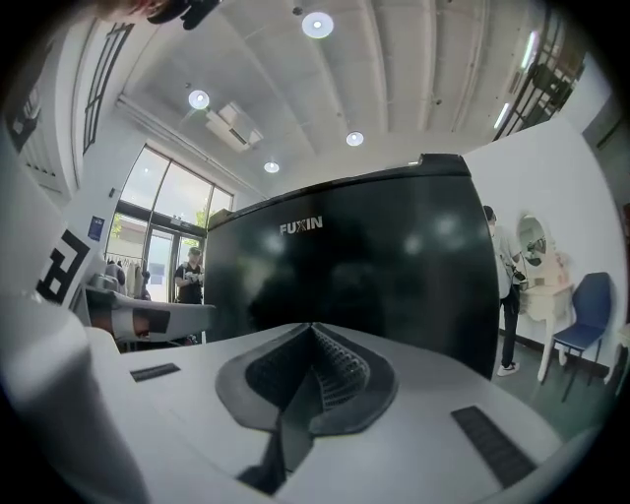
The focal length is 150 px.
Input: Along the viewing direction, how far away is pixel (x=306, y=116)? (Unit: meters) Return JSON.
Output: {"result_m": 4.28}
Input: For this image, determine the depth of pixel (x=365, y=143). (Unit: meters) Return JSON.
Output: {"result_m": 5.42}
Input: Is pixel (x=416, y=140) nearer to the point the photo was taken from than pixel (x=270, y=186)? Return JSON.
Output: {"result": true}
